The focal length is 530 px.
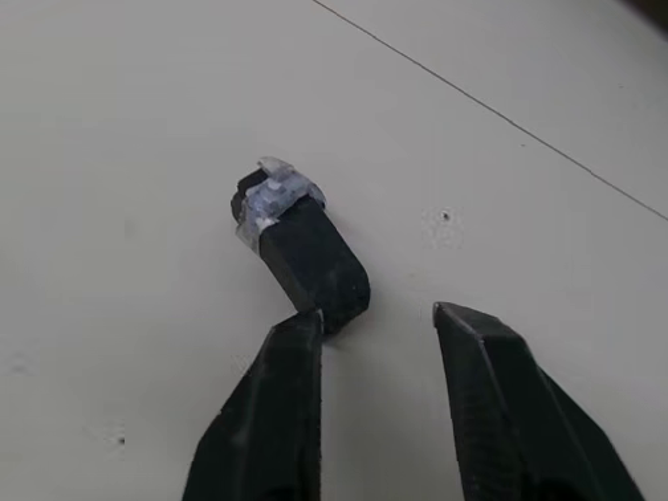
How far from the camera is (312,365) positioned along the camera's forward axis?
7.8 cm

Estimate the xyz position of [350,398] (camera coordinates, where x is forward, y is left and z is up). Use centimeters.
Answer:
(11.2, -0.4, -3.2)

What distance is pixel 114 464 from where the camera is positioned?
9.7 cm

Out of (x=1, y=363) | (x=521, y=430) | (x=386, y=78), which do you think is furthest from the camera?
(x=386, y=78)

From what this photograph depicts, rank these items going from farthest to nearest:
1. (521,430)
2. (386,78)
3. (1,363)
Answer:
(386,78)
(1,363)
(521,430)

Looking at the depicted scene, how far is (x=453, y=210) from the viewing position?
0.493 ft

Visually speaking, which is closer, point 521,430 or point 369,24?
point 521,430

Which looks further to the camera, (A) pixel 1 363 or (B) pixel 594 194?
(B) pixel 594 194

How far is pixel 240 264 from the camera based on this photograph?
12.7cm

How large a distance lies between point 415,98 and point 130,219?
96 millimetres

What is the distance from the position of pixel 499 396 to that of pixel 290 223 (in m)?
0.07

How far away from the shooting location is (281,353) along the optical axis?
0.256 feet

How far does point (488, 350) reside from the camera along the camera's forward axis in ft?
0.24

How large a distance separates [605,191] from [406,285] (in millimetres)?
87

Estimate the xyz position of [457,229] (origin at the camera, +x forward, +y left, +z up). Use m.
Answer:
(0.147, -0.035, 0.006)

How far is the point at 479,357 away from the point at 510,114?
0.416 ft

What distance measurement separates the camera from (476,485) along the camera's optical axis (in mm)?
73

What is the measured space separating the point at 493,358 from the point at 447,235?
0.08m

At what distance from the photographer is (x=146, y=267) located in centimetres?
12.1

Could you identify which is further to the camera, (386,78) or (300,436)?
(386,78)

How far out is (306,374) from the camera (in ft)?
0.24

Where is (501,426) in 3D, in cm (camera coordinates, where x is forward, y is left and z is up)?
(6.3, -2.1, -2.2)

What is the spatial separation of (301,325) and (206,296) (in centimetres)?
3.9
